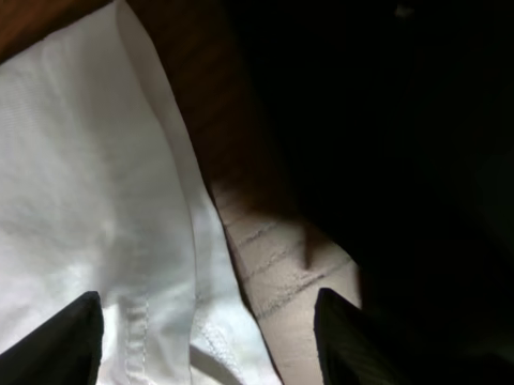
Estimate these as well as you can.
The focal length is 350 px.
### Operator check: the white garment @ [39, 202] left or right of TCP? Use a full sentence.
The side of the gripper that the white garment @ [39, 202] is on is the left.

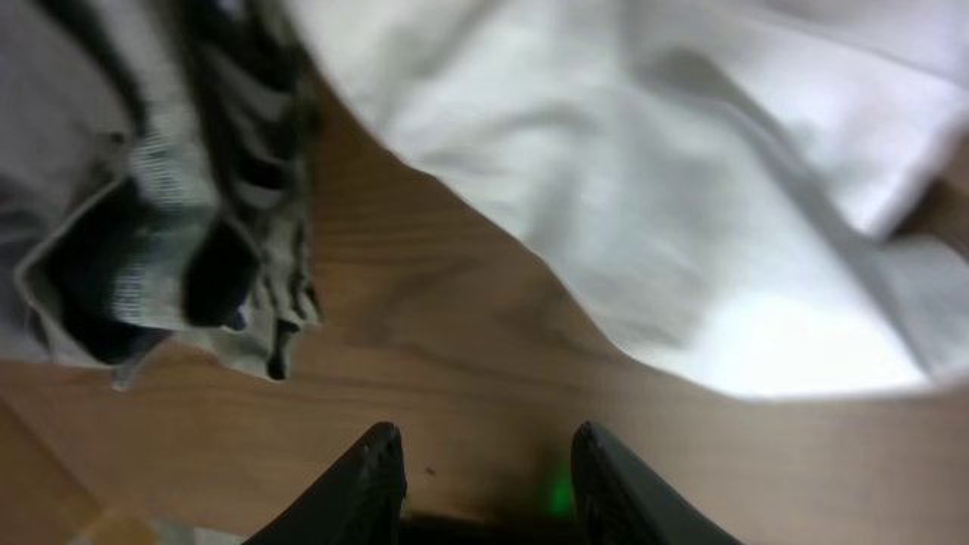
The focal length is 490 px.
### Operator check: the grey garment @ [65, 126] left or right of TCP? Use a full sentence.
The side of the gripper that the grey garment @ [65, 126] is on is the left.

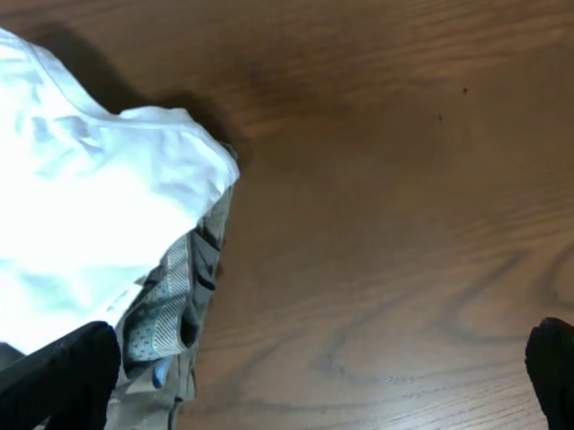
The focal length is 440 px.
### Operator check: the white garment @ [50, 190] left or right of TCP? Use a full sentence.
The side of the gripper that the white garment @ [50, 190] is on is the left.

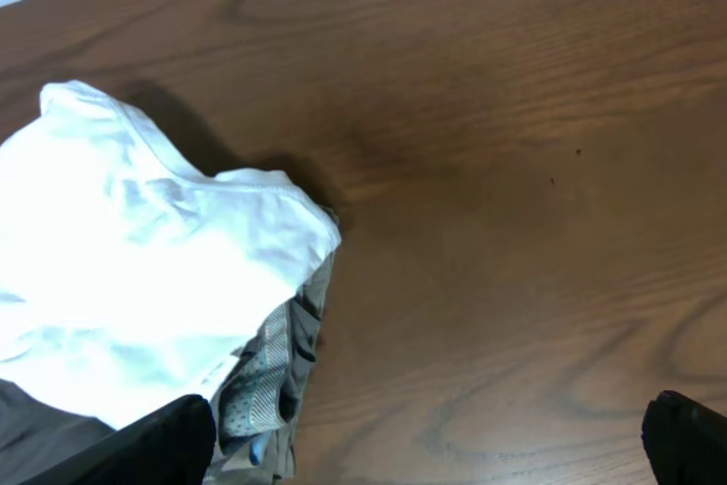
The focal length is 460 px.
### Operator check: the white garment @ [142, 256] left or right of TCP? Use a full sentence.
The side of the gripper that the white garment @ [142, 256] is on is the left.

